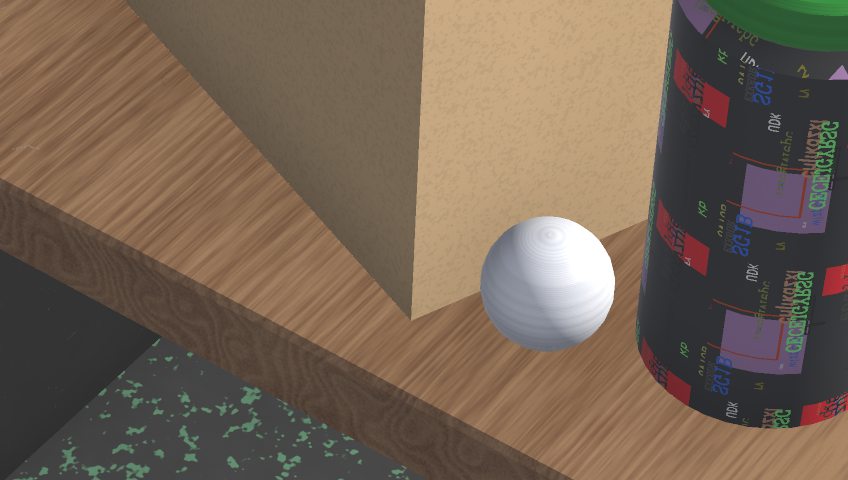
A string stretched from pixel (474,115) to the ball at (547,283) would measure 51 millimeters.
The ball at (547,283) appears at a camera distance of 857 millimeters.
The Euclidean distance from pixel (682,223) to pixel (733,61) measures 63 millimeters.
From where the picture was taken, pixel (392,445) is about 885 millimeters away.
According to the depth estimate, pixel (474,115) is 850 millimeters from the camera.
